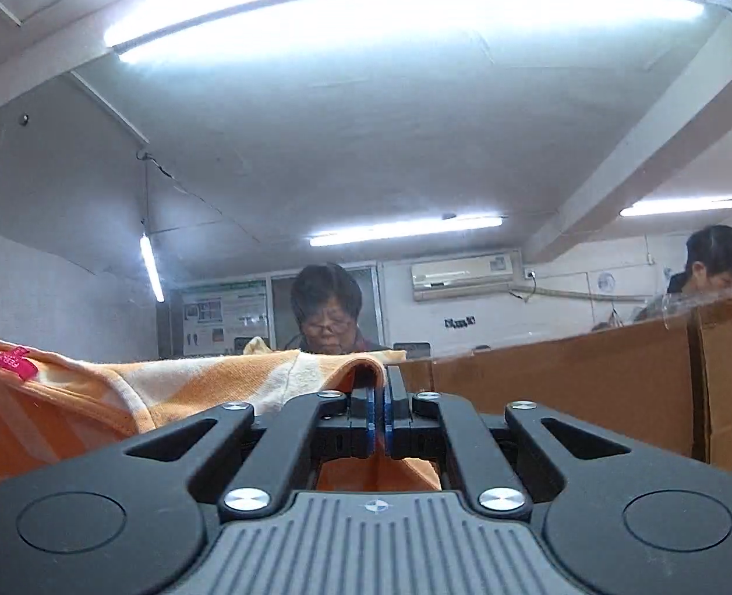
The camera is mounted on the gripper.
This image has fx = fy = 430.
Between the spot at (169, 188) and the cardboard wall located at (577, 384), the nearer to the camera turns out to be the cardboard wall located at (577, 384).
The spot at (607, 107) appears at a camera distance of 1.40 meters.
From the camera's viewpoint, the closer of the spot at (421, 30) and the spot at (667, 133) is the spot at (421, 30).
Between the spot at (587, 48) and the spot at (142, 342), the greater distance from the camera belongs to the spot at (142, 342).
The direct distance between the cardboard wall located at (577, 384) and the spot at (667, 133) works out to 1.46 meters.
